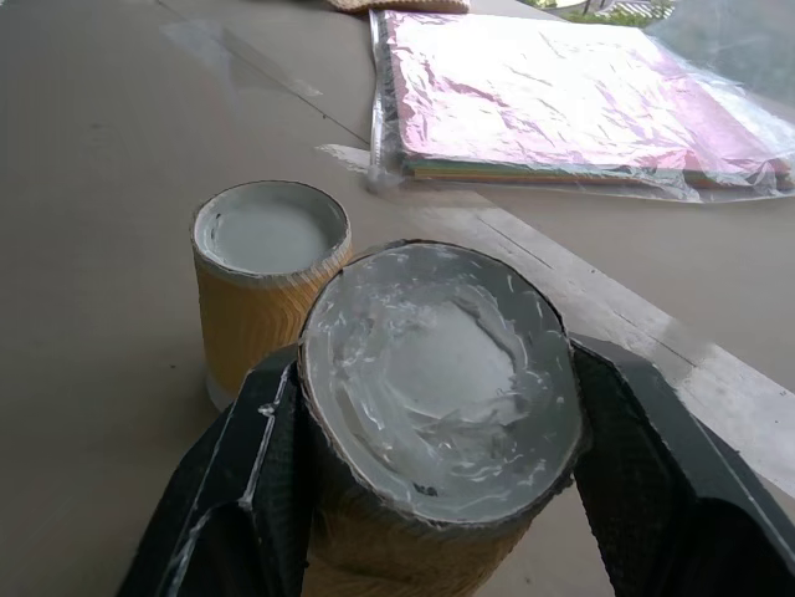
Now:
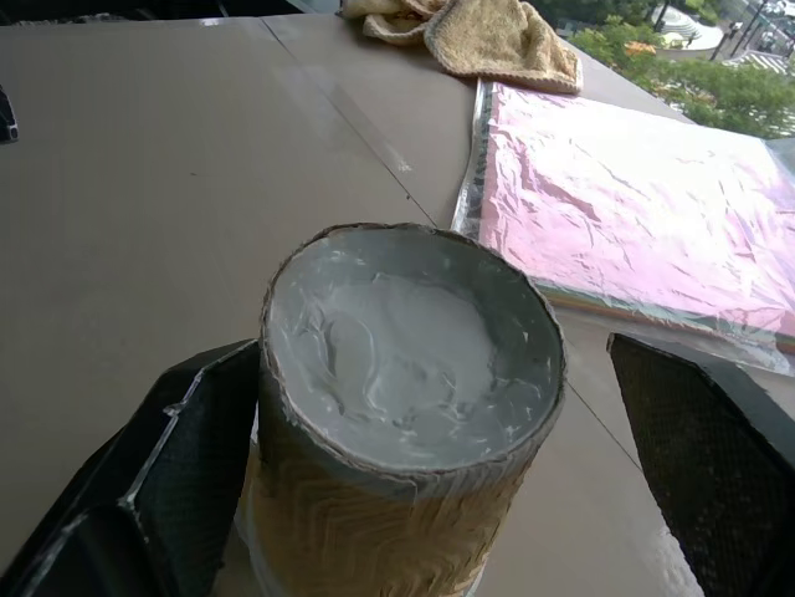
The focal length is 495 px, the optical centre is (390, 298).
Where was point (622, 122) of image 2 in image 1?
[513, 29]
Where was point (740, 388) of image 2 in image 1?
on the gripper
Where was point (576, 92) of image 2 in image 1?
[466, 10]
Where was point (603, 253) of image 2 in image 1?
[518, 130]
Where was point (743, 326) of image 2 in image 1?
[654, 169]
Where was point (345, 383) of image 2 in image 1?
moved
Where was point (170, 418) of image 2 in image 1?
on the gripper
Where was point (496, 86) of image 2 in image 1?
[388, 13]
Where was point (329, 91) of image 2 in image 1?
[223, 39]
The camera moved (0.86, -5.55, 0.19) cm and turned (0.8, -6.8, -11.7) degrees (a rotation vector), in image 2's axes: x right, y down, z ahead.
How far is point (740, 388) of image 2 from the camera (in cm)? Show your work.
Match in image 1: it moves with the camera, so can't triangulate
Depth by eye ≈ 6.8 cm
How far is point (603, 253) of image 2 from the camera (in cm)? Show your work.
Match in image 1: (518, 130)
Lens distortion: small
Corrected for the turn = (518, 130) rotated by (-0.8, 6.8, 11.7) degrees = (614, 167)
Shift in y = 167 - 253 = -86 px
Pixels from centre = 167 - 298 = -131 px
Depth = (focal length × move down - pixels from centre × move ahead) / shift = (495 × (-5.55) - (-131) × 0.19) / (-86) = (-2747.25 - (-24.89)) / (-86) = -2722.36 / (-86) = 31.7 cm
